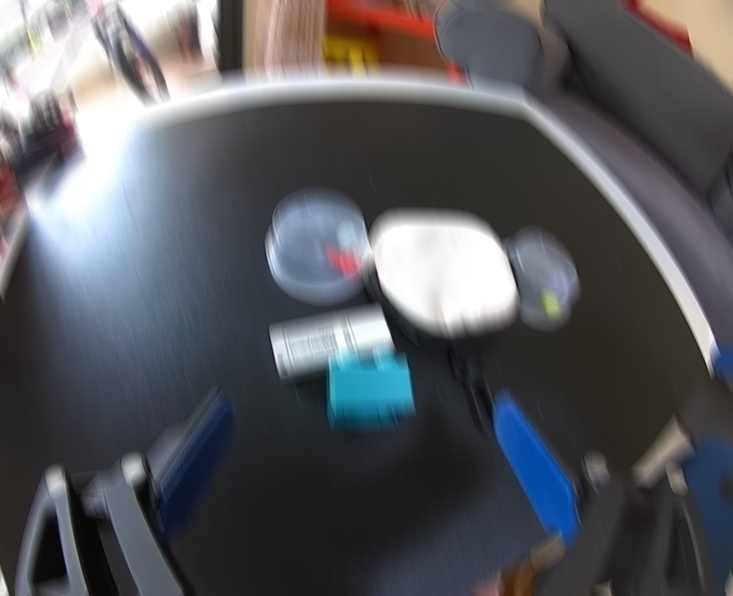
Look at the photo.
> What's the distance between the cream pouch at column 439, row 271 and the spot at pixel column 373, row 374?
It's about 7.3 cm.
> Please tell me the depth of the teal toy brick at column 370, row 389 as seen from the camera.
Somewhere near 11.8 cm.
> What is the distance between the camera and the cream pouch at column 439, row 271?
That's 16.9 cm.
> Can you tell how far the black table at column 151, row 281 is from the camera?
Maybe 16.2 cm.
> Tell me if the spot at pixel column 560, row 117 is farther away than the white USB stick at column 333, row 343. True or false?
True
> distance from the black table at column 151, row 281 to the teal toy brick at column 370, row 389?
Straight line: 14.4 cm.
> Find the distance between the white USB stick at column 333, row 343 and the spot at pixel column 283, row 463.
Close to 6.0 cm.
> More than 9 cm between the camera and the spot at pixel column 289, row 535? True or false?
True
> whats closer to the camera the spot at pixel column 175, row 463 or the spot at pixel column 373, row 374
The spot at pixel column 175, row 463 is closest.
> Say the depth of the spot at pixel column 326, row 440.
It's 13.4 cm away.
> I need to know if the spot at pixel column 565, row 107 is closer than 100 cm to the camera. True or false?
True
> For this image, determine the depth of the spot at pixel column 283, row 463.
The spot at pixel column 283, row 463 sits about 12.5 cm away.
